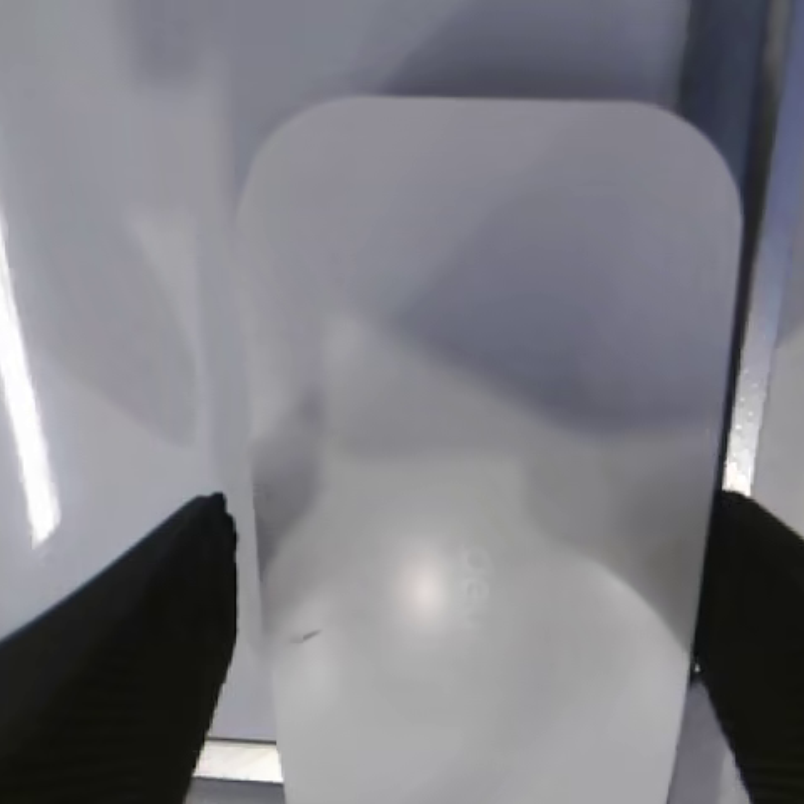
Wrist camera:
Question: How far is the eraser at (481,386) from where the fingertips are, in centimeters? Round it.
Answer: 3

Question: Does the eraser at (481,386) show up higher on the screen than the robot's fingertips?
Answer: yes

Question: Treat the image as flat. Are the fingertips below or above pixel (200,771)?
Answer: above

